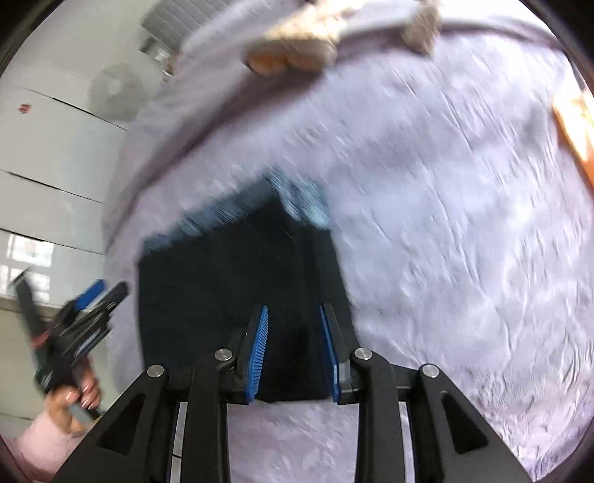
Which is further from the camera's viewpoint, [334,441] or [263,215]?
[263,215]

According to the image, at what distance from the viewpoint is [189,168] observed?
1.260 feet

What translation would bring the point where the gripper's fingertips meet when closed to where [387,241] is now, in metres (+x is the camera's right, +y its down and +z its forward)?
(0.084, -0.047, 0.070)

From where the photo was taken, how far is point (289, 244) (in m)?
0.231

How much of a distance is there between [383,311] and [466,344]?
0.276 feet

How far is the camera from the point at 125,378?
1.382 feet

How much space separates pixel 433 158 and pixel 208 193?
0.309 meters

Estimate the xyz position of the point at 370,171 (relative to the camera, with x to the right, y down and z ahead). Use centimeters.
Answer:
(8.0, -8.4, 22.1)

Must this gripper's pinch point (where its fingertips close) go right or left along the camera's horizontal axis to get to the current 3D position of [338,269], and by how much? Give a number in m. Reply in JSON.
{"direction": "right", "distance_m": 0.040}

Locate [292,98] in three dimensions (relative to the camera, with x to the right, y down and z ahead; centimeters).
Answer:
(-0.3, -22.6, 28.1)

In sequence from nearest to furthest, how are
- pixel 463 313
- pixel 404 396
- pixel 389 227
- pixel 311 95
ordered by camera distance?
pixel 404 396 → pixel 463 313 → pixel 389 227 → pixel 311 95

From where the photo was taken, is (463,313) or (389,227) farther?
(389,227)

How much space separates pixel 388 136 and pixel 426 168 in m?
0.057

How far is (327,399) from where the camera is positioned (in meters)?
0.184

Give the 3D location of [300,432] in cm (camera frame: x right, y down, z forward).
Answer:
(0.7, 19.2, 18.8)

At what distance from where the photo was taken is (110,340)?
514mm

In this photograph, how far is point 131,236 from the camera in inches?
19.05

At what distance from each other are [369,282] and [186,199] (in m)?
0.326

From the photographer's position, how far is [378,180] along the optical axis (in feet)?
0.707

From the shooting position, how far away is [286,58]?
9.53 inches

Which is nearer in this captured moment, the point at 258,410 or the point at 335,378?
the point at 335,378

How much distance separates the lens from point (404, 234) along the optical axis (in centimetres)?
19.1

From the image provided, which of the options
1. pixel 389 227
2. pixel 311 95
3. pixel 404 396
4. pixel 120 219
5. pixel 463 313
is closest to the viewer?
pixel 404 396

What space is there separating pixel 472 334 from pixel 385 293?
0.296 ft

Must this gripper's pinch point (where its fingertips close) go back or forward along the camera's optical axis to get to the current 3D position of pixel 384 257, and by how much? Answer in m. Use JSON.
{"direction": "forward", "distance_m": 0.068}

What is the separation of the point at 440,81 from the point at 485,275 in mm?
234

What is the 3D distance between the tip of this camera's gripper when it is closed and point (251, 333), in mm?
39
